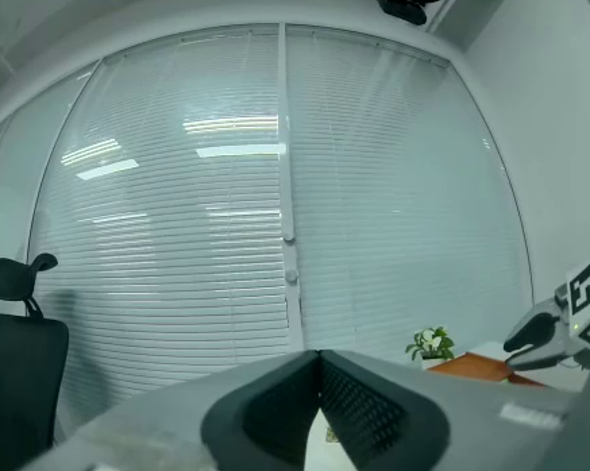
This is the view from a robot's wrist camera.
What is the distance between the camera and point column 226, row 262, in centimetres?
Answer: About 52.9cm from the camera.
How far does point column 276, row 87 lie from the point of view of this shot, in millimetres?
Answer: It's about 666mm away.
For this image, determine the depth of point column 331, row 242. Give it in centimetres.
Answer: 56.5cm.
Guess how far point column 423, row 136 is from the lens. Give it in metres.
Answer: 0.670m or so.
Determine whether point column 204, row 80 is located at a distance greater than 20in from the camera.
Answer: yes
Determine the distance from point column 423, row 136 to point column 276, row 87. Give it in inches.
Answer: It comes to 23.4in.
